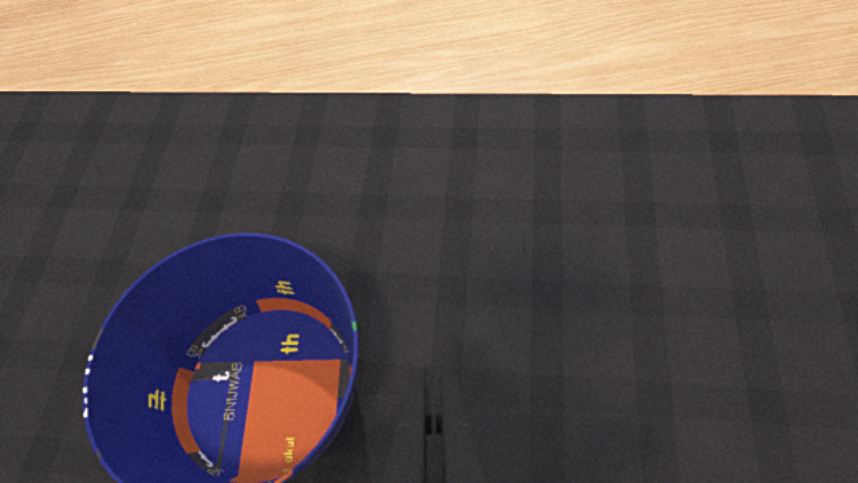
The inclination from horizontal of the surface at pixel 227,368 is 0 degrees.
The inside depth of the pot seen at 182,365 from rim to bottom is 53 millimetres.
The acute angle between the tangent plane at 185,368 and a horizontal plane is 72 degrees.
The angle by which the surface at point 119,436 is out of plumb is 12 degrees.
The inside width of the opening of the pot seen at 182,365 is 104 millimetres.
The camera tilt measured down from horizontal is 62 degrees.
